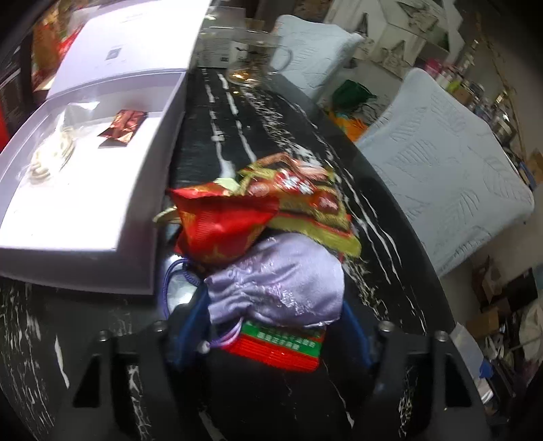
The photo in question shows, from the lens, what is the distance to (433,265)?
349 mm

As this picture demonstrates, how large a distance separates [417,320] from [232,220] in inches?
7.50

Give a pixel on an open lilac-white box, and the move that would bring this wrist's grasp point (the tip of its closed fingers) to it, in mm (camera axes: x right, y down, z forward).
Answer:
[145,189], offset (-68, -57, -32)

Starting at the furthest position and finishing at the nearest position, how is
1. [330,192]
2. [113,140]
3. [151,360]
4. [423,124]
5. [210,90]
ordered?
[423,124], [210,90], [113,140], [330,192], [151,360]

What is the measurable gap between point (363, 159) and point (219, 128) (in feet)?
0.649

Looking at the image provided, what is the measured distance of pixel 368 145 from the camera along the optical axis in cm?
46.0

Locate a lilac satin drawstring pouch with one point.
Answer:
[279,285]

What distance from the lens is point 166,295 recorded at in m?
0.113

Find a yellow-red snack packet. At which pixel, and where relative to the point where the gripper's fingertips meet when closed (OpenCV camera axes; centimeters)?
(302, 192), offset (1.7, -5.4, -2.1)

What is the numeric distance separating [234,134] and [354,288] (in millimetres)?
197

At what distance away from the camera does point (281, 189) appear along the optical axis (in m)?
0.109

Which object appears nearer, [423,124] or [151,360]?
[151,360]

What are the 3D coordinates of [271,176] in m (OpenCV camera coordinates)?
(0.001, -0.031, 0.119)

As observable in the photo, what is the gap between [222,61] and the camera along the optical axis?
335 mm

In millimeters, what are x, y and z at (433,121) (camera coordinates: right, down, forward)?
(384, -253, 325)

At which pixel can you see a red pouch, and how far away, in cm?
(223,223), 8.7 cm

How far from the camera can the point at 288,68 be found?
0.525 meters

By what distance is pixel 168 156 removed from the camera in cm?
15.4

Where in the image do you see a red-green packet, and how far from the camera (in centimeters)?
(282, 346), 10.7 centimeters

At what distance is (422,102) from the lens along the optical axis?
331mm

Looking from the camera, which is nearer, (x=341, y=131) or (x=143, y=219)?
(x=143, y=219)

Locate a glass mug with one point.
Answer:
(254, 60)

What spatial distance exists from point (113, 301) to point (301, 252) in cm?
12.0
